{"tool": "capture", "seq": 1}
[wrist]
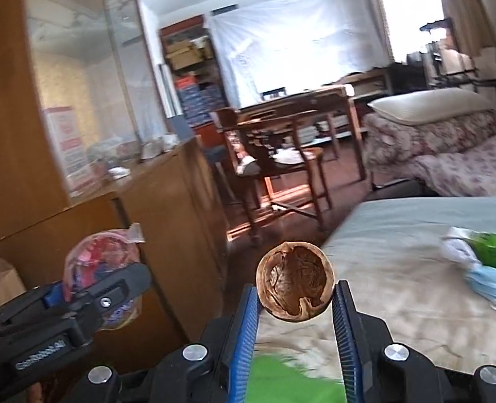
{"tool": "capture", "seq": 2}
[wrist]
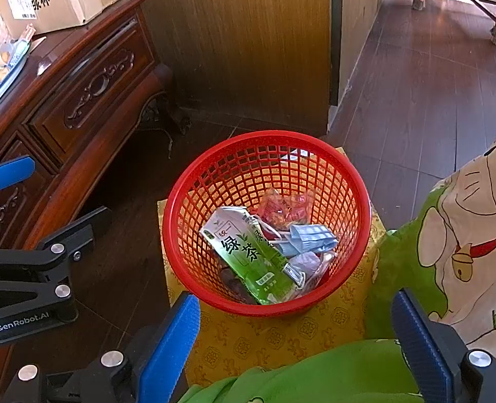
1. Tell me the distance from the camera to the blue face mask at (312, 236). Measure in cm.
37.2 cm
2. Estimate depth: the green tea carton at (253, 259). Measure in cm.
34.8 cm
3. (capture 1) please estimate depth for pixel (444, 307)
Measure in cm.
29.9 cm
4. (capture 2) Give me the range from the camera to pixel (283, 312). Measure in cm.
25.1 cm
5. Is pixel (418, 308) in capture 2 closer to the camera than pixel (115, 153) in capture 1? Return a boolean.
true
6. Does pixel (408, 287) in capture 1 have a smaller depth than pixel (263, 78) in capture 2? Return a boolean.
true
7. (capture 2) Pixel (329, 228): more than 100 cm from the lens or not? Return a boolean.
false
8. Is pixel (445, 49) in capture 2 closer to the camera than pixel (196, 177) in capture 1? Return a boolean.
true
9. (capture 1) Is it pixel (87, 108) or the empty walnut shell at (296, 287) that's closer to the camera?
the empty walnut shell at (296, 287)
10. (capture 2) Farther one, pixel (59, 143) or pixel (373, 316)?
pixel (59, 143)
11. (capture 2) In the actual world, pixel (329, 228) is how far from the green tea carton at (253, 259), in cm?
12.3 cm
